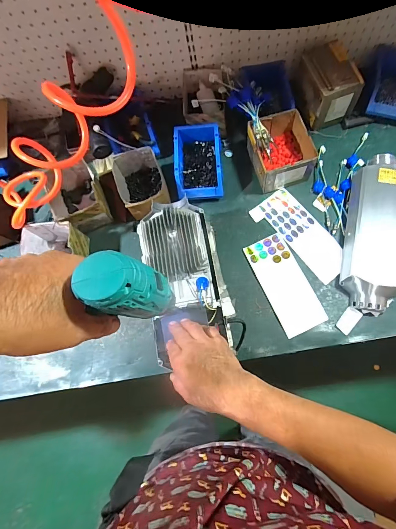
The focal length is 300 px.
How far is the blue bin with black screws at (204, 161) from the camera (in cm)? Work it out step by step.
Opposite edges: (195, 125), (199, 200)
Real span ≈ 19.5 cm
Apparent span = √((199 - 195)² + (200 - 125)²) = 75 px
Distance = focal length × real span / apparent span = 300 × 19.5 / 75 = 78.0 cm
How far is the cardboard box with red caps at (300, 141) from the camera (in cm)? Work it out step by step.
Opposite edges: (267, 116), (292, 184)
Real span ≈ 18.6 cm
Apparent span = √((292 - 267)² + (184 - 116)²) = 72 px
Distance = focal length × real span / apparent span = 300 × 18.6 / 72 = 77.5 cm
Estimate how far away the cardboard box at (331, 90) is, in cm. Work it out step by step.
Opposite edges: (331, 41), (331, 125)
Real span ≈ 21.9 cm
Apparent span = 125 - 41 = 84 px
Distance = focal length × real span / apparent span = 300 × 21.9 / 84 = 78.2 cm
